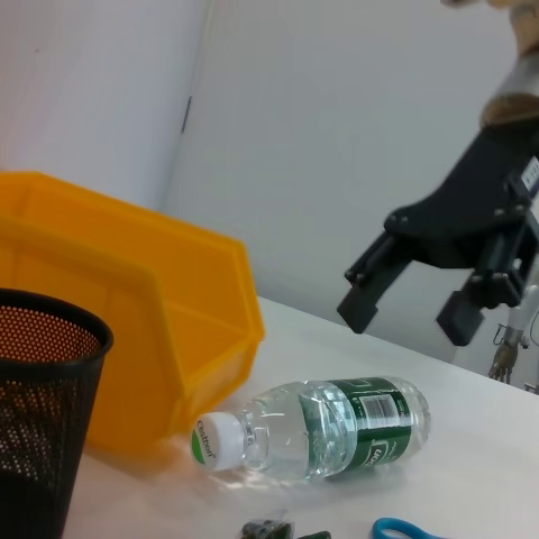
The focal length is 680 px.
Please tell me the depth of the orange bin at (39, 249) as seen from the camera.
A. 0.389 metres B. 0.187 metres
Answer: A
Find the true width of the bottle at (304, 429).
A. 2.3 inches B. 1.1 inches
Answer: A
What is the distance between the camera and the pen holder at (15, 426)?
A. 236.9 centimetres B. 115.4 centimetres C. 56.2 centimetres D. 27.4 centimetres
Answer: D
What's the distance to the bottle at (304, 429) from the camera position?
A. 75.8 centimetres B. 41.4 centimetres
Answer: B
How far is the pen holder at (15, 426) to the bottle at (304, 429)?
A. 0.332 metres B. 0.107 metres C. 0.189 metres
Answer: C
